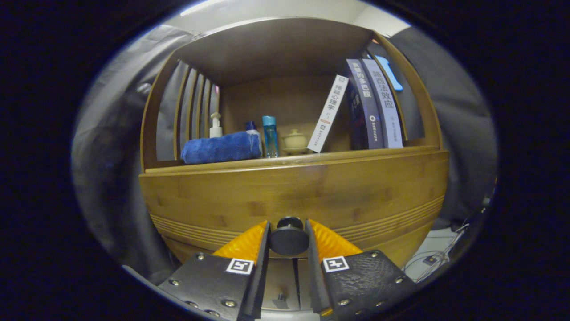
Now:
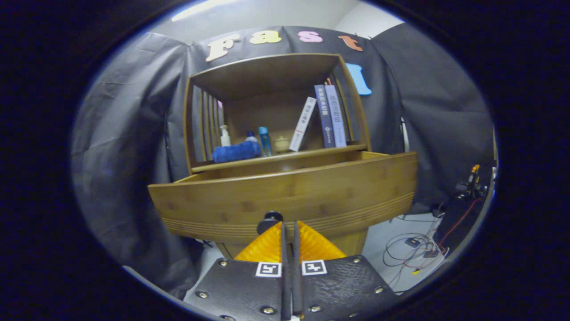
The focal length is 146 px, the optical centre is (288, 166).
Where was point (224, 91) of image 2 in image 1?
[219, 68]
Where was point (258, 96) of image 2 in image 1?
[266, 79]
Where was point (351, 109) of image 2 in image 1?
hidden
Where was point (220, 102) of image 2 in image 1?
[216, 86]
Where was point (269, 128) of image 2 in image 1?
[278, 119]
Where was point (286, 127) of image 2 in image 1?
[303, 120]
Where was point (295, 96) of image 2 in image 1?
[315, 81]
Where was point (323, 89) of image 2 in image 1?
[361, 63]
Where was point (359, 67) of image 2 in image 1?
[385, 61]
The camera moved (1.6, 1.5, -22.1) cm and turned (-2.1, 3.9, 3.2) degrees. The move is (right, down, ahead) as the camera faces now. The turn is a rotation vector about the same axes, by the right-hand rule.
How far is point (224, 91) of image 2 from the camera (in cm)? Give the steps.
Same point in image 1: (219, 68)
Lens distortion: too large to triangulate
Estimated depth ≈ 55.7 cm
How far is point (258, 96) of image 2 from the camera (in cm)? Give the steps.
Same point in image 1: (266, 79)
Lens distortion: too large to triangulate
Estimated depth ≈ 70.4 cm
